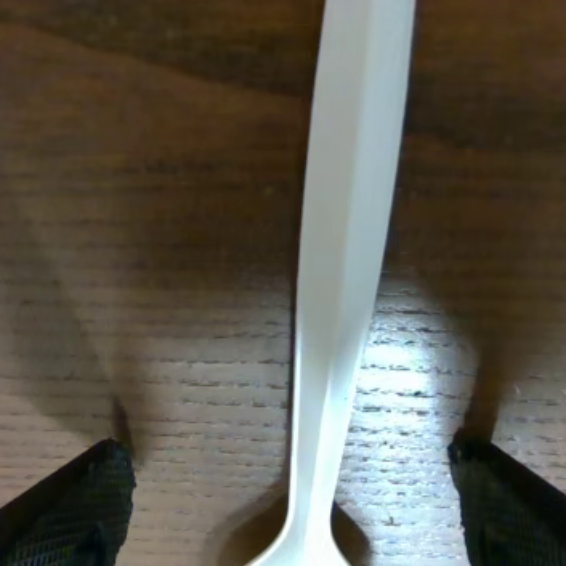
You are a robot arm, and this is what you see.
**How far above or below the gripper's pointing line is the spoon in the wrist camera image? Answer in a sentence.**
The gripper-frame vertical offset from the gripper line to the spoon comes out to 7.1 cm up.

**Give the horizontal offset in the image from the fingertips to the spoon. Answer in a sentence.**
The sideways correction needed to align the end effector with the spoon is 0.8 cm right.

